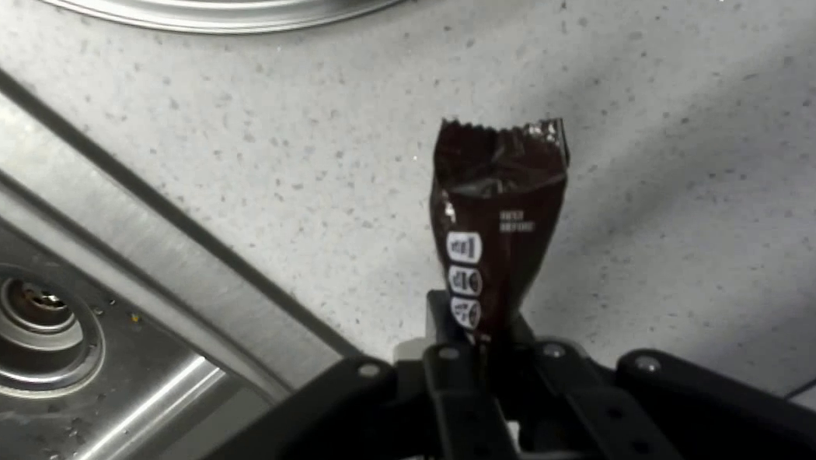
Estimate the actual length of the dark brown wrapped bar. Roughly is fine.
5 cm
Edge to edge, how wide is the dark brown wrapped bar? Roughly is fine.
3 cm
